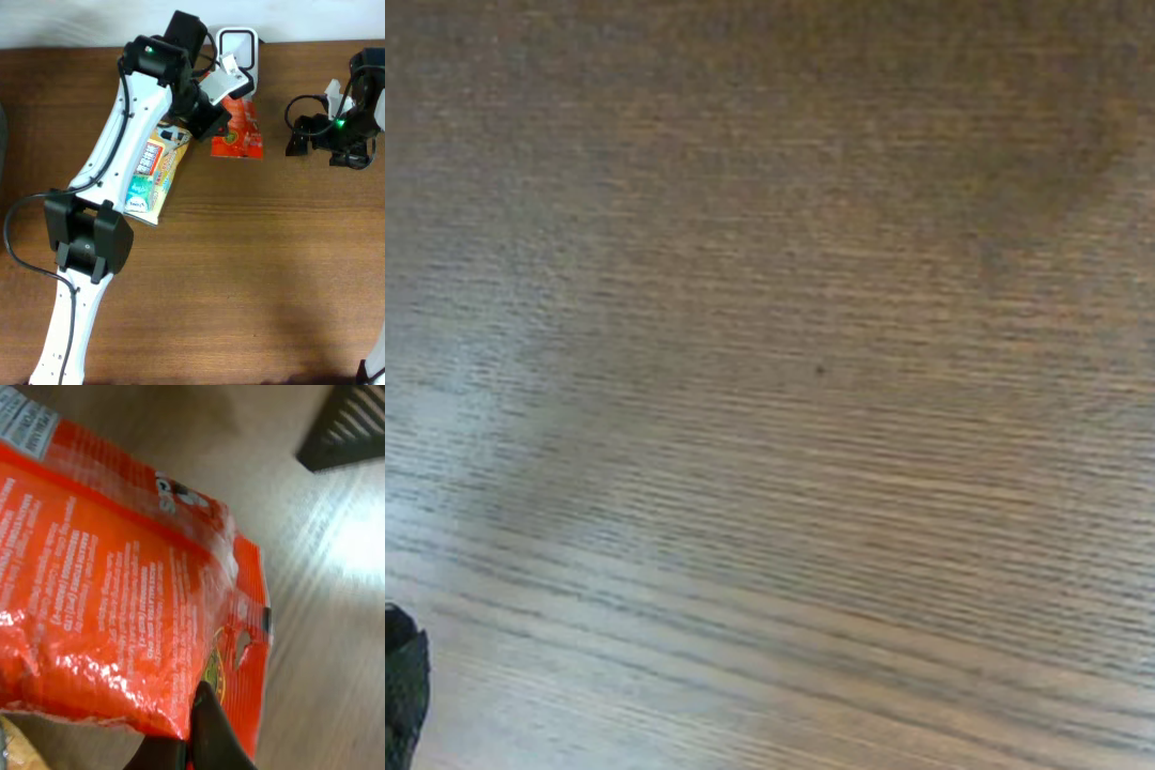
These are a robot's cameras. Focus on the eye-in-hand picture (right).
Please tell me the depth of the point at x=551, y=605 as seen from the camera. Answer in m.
0.226

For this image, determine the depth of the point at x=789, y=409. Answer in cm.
16.9

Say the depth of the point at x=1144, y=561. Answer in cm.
15.0

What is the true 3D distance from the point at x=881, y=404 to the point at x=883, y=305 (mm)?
20

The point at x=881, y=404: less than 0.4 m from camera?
Yes

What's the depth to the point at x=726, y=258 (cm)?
16.1

